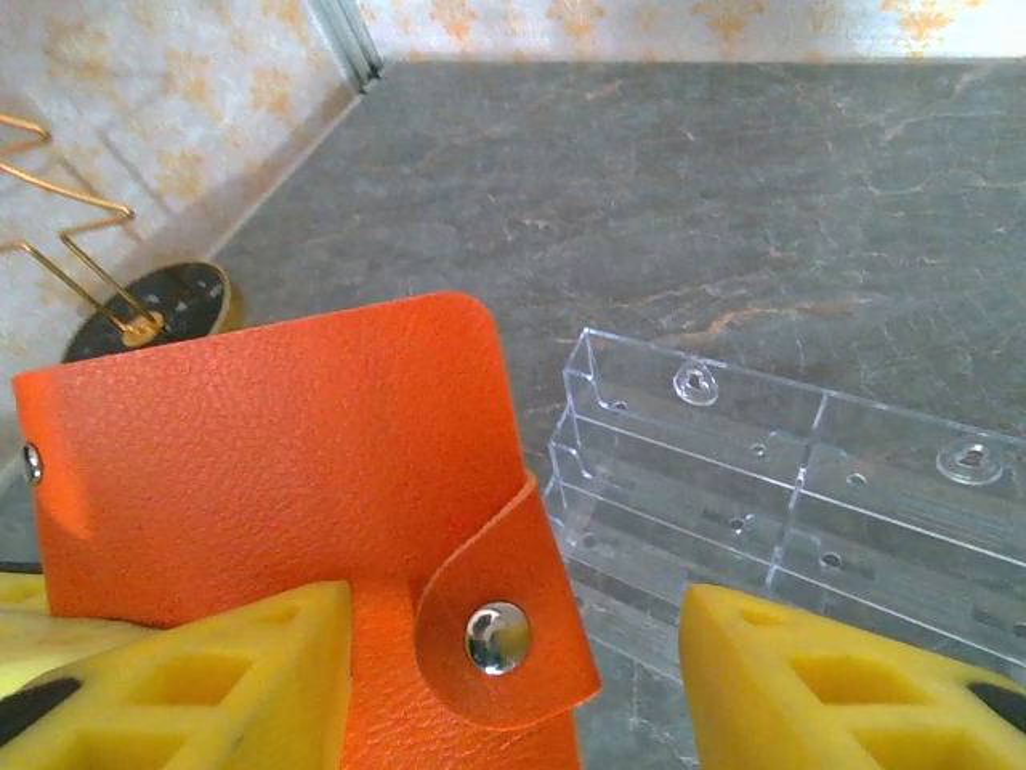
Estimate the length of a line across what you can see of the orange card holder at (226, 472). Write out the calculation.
True span ≈ 7.7 cm
Edges: (60, 614), (547, 521)
Span in pixels = √((547 − 60)² + (614 − 521)²) = 496 px
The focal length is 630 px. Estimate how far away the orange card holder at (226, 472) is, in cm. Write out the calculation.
Distance from the camera = focal length × true span / span in pixels = 630 × 7.7 / 496 = 9.8 cm
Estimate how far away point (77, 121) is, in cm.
53.3
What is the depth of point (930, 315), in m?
0.342
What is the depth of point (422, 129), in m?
0.602
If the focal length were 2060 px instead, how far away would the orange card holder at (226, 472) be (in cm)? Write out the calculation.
Distance from the camera = focal length × true span / span in pixels = 2060 × 7.7 / 496 = 32.0 cm
